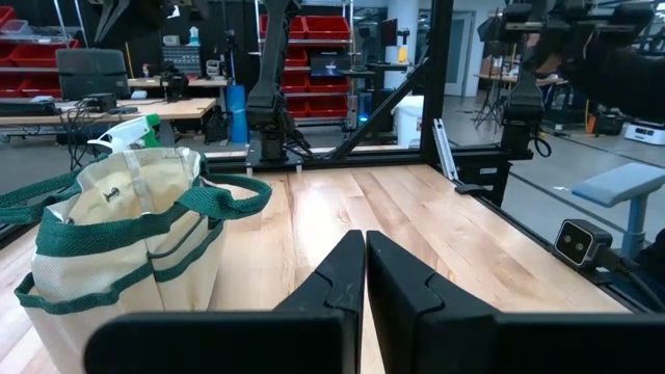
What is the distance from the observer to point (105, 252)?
8.26 inches

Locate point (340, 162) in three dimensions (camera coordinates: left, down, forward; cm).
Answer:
(-1.1, -6.4, 77.3)

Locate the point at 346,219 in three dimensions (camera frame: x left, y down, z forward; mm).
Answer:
(-18, 47, 535)

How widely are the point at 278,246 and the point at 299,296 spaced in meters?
0.405

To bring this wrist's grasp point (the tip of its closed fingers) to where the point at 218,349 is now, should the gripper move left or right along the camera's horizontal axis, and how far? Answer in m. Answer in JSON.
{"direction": "left", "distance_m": 0.023}

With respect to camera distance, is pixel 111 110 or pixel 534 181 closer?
pixel 111 110

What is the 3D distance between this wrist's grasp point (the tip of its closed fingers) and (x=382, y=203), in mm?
493

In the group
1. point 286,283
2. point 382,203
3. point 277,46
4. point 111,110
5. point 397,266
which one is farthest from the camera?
point 111,110

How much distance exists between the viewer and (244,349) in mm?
36

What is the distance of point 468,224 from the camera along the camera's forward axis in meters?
0.521

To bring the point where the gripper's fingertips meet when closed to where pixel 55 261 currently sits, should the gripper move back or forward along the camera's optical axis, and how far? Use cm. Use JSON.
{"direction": "forward", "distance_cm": 9.2}

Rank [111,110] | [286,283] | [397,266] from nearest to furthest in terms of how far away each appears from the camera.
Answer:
[397,266]
[286,283]
[111,110]

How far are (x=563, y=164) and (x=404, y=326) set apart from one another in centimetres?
364.0

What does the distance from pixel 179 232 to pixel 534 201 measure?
256.1cm

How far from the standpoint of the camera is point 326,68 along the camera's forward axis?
299.0 cm

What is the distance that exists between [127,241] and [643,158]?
4222 millimetres

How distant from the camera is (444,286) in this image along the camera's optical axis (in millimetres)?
68

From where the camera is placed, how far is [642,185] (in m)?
0.440

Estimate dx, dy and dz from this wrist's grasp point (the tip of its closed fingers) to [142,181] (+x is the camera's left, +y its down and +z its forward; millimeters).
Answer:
(193, -28, 208)

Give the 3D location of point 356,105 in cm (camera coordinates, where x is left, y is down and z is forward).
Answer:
(-20.7, -81.6, 323.5)

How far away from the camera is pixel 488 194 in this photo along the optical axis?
65.9cm

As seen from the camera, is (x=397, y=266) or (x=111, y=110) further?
(x=111, y=110)

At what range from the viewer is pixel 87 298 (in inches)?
8.15

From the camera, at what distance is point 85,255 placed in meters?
0.205

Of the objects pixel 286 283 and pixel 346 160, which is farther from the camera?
pixel 346 160

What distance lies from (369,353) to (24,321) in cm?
33.3

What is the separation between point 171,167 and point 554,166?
3.399 meters
